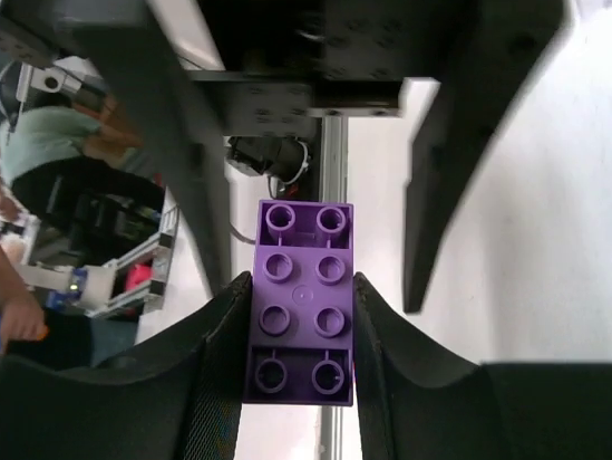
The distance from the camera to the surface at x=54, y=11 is 365 mm.
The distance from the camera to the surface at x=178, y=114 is 136 mm.
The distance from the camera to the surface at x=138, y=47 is 116 mm.
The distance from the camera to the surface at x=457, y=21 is 124 mm.
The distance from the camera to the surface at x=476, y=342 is 370 mm.
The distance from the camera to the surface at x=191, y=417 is 71 mm.
